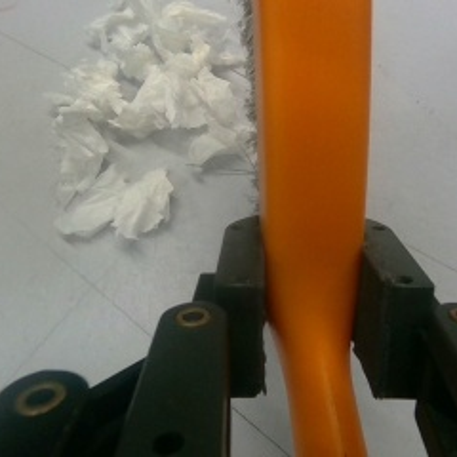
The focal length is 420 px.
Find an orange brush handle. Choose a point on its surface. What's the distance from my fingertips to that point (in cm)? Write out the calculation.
Where the fingertips would meet: at (300, 252), depth ≈ 11.2 cm
Orange brush handle: at (311, 33), depth ≈ 7.9 cm
Ahead = object depth - fingertip depth = 7.9 - 11.2 = -3.3 cm
Right of the fingertips ≈ -0.1 cm
Down from the fingertips ≈ -4.4 cm
Straight-line distance = sqrt(ahead^2 + right^2 + down^2) = sqrt((-3.3)^2 + (-0.1)^2 + (-4.4)^2) = 5.5 cm
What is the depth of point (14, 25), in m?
0.308
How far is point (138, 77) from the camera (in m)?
0.255
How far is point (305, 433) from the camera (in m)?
0.093
